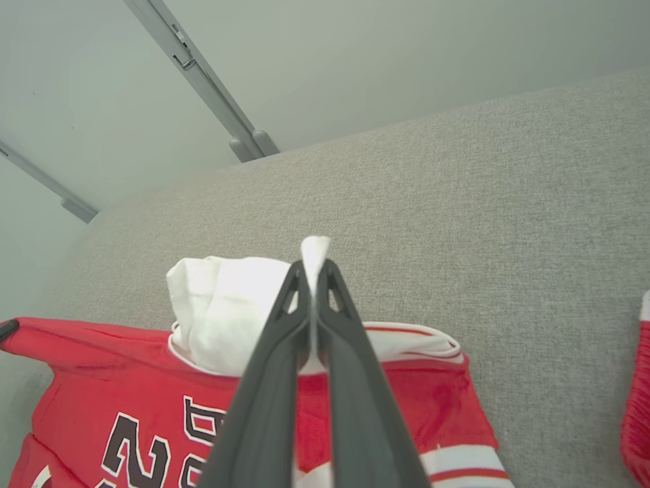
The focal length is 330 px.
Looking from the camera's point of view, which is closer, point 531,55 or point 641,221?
point 641,221

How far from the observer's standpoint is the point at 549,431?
0.512 ft

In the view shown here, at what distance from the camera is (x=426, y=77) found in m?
0.571

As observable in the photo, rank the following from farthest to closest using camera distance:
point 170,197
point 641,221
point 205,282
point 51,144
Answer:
point 51,144 > point 170,197 > point 641,221 > point 205,282

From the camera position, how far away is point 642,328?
0.504 feet

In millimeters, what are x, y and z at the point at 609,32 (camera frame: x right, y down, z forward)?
(381, -282, 451)

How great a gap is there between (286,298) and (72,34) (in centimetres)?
86.0

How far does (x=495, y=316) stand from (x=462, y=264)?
0.037 m

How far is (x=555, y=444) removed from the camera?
0.501ft

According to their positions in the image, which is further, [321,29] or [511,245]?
[321,29]

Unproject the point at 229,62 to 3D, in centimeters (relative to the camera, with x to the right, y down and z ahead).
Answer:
(-18.3, -35.0, 63.0)

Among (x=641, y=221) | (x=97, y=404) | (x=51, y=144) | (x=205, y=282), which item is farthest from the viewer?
(x=51, y=144)

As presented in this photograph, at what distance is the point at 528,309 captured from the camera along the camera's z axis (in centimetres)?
18.4

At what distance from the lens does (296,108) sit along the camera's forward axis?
68.3 cm

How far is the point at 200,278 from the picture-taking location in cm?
14.8

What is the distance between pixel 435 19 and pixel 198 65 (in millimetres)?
439

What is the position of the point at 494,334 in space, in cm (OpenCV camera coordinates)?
(9.0, 4.8, 18.4)

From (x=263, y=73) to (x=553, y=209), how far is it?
58.6cm

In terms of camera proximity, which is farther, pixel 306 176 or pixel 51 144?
pixel 51 144

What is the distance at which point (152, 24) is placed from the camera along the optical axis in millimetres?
584

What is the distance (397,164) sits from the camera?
0.299 meters

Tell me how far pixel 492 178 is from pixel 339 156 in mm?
155

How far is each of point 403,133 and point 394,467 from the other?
317 millimetres
